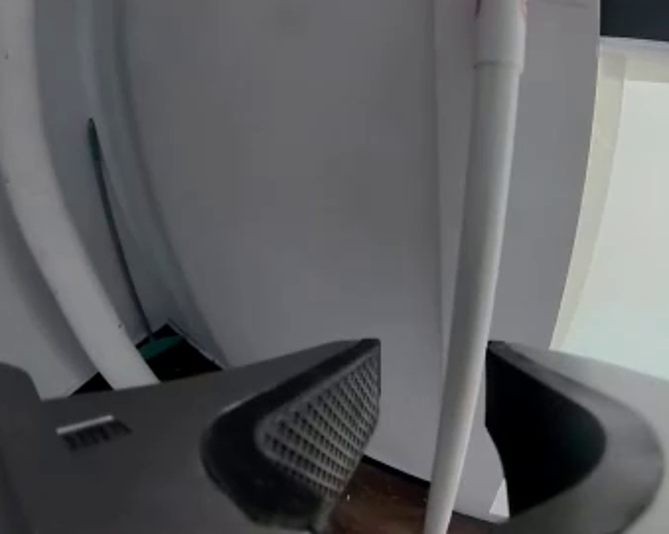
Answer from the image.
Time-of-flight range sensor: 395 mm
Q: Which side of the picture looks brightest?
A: The right side
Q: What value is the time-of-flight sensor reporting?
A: 395 mm
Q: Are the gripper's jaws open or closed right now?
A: Open
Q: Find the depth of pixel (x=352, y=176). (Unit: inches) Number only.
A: 9.0
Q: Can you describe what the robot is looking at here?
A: A dark gripper with a textured pad reaches toward a white pole standing in front of plain pale walls. Another white, curved pole is on the left, with a thin dark stick ending in something green near the corner behind it. A bit of dark brown floor shows at the bottom.
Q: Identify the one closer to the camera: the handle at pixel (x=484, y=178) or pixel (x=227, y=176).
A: handle at pixel (x=484, y=178)
